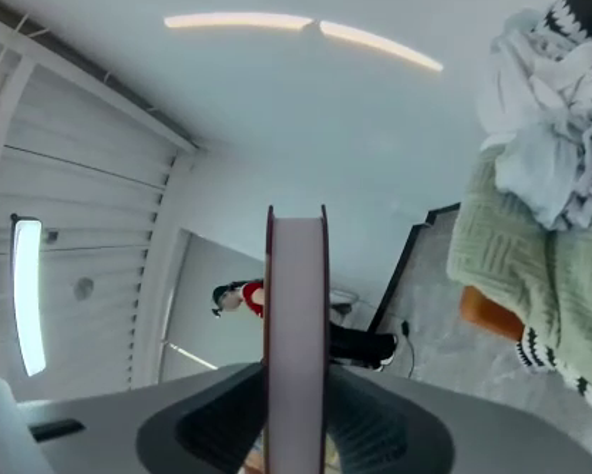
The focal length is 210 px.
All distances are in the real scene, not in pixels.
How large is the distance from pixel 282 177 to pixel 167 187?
1335mm

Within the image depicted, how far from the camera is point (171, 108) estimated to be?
152.2 centimetres

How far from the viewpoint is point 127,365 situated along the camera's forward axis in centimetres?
217.4

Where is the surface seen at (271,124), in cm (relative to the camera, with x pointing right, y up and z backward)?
(-16.1, 73.7, -133.9)

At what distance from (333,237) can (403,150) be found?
3.646ft

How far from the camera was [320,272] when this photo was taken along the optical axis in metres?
0.11

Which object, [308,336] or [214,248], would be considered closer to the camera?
[308,336]

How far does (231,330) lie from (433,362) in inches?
82.72

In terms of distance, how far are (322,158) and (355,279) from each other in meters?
1.13

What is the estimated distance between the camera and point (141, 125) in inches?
63.81

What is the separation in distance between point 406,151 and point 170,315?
3.03 m

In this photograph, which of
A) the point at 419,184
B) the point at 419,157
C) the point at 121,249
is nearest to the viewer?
the point at 419,157

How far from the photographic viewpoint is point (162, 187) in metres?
2.19

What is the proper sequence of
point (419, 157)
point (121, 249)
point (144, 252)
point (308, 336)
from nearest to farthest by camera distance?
point (308, 336) < point (419, 157) < point (121, 249) < point (144, 252)

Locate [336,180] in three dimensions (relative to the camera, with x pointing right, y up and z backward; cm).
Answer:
(37.8, 53.6, -198.6)

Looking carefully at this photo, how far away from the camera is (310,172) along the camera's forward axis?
203.6cm

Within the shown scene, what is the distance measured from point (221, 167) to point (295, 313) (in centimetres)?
238.6

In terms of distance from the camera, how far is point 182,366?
2.46 m

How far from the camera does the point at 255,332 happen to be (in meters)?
2.29

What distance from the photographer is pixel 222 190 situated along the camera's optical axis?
7.229 ft

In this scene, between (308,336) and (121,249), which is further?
(121,249)

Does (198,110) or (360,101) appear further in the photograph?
(198,110)

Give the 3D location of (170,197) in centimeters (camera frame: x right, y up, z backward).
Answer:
(-141.9, 47.2, -224.0)
